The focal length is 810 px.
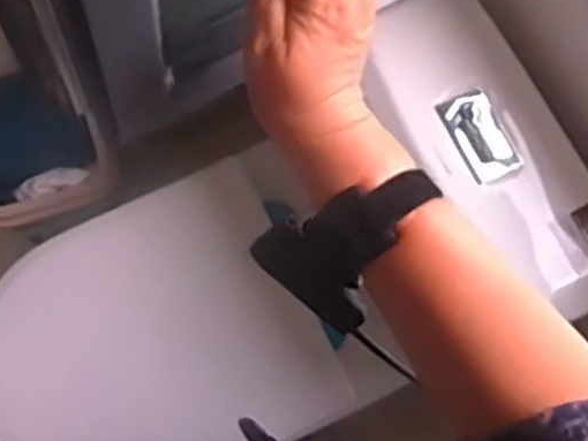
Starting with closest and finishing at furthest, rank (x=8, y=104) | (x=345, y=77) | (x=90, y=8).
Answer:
(x=90, y=8) < (x=345, y=77) < (x=8, y=104)

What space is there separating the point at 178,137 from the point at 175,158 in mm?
32

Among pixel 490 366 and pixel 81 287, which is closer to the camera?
pixel 490 366

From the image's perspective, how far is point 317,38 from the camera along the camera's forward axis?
1.293 ft

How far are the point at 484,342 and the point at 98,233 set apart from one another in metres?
0.72

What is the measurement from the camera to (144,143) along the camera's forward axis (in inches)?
45.99

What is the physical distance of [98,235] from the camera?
102.5 cm

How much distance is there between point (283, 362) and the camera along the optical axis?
3.333 feet

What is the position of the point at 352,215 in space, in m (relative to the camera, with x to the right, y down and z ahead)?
(0.031, -0.003, 0.455)

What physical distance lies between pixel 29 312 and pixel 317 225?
664mm

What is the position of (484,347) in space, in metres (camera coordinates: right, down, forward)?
(0.085, 0.056, 0.387)

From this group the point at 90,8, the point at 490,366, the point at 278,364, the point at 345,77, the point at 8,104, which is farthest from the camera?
the point at 8,104

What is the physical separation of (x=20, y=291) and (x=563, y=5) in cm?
70.9

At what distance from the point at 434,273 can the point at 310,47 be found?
0.406ft

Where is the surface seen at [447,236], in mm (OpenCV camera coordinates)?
(73, 7, 403)

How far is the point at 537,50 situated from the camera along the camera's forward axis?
2.738 feet

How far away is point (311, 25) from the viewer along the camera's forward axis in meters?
0.39

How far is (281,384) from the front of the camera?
3.328 ft

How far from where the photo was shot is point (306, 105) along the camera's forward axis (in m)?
0.41

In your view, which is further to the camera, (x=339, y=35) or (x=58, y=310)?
(x=58, y=310)

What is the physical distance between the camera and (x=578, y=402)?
369 millimetres

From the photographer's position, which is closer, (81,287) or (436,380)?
(436,380)

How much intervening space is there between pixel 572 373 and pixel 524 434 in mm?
34
